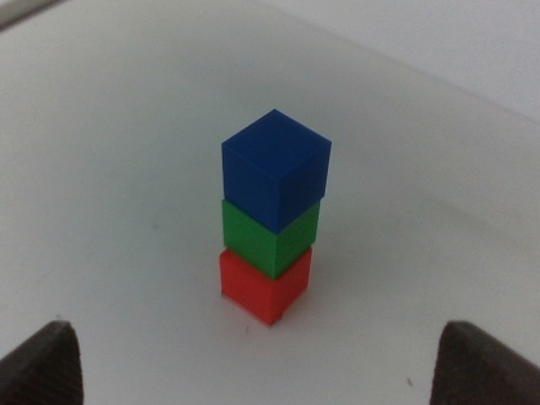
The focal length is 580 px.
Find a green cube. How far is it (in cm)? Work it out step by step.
Pixel: (268, 250)
Edge pixels: (224, 238), (314, 240)
Apparent size = √((314 − 224)² + (240 − 238)²) = 90 px
Real size ≈ 6.5 cm
Distance = focal length × real size / apparent size = 580 × 6.5 / 90 = 41.9 cm
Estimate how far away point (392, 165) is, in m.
0.560
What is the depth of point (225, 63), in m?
0.677
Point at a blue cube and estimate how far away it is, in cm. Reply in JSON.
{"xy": [275, 153], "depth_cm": 35.0}
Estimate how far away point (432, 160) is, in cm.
56.4
